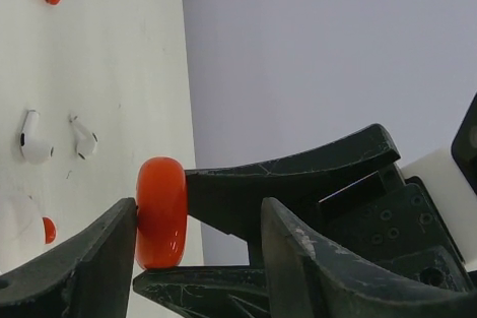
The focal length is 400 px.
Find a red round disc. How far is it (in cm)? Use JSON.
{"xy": [162, 205], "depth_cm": 15.1}
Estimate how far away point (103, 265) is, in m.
0.094
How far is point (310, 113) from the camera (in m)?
0.800
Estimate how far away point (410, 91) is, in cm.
76.6
